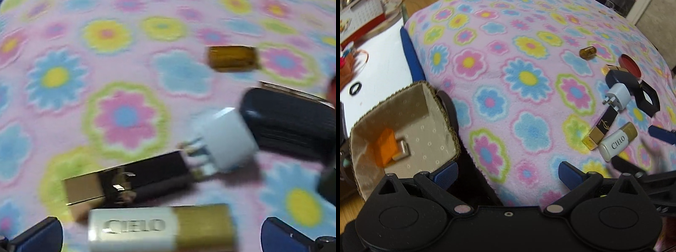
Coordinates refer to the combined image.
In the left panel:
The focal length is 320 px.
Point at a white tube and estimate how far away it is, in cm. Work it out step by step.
Location: (163, 231)
Edges: (87, 235), (237, 229)
Span in the image = sqrt((237 - 87)**2 + (235 - 229)**2) = 150 px
Actual span ~ 8.4 cm
Depth = focal length * actual span / span in the image = 320 * 8.4 / 150 = 17.9 cm
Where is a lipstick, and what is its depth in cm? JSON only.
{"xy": [129, 182], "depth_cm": 19.3}
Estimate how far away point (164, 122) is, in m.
0.248
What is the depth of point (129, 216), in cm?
17.7
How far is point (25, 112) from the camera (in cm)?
25.1
